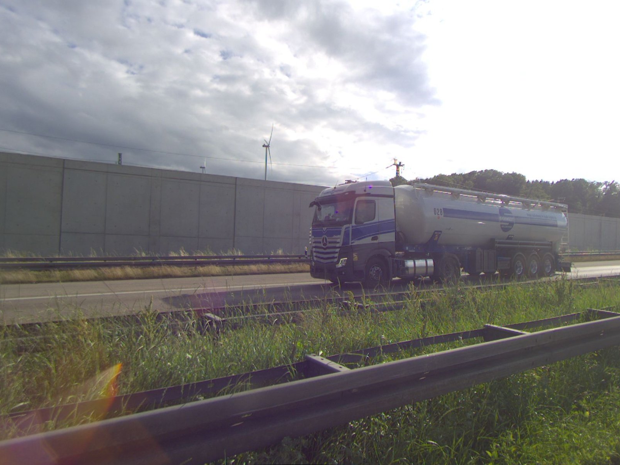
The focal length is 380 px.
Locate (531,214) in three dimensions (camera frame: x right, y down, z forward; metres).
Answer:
(10.92, -0.84, 19.13)

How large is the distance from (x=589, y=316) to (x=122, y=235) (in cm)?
2256

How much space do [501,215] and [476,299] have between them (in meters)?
13.8

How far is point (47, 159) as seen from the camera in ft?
65.6

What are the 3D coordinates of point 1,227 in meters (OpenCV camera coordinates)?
(-15.70, -0.25, 18.97)

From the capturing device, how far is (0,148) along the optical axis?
62.0ft

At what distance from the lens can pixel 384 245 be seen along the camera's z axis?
44.7 ft

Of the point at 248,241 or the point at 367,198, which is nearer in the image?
the point at 367,198

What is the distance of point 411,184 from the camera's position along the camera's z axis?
47.7 ft

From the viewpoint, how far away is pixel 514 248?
19191 millimetres

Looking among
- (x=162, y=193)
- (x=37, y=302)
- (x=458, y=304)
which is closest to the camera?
(x=458, y=304)

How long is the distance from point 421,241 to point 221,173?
14677 mm

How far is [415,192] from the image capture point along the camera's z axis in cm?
1454

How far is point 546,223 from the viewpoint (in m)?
19.9

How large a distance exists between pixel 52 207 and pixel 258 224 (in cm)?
1222

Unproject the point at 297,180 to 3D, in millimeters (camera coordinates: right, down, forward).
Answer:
(-957, -3704, 28557)

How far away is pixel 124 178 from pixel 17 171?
505cm

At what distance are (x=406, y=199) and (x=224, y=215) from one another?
47.7 ft

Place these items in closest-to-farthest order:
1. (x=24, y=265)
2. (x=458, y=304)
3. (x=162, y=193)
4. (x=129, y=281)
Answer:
(x=458, y=304)
(x=129, y=281)
(x=24, y=265)
(x=162, y=193)

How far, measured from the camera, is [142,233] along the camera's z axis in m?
22.6

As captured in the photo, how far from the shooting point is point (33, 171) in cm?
1968

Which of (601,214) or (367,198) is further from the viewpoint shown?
(601,214)
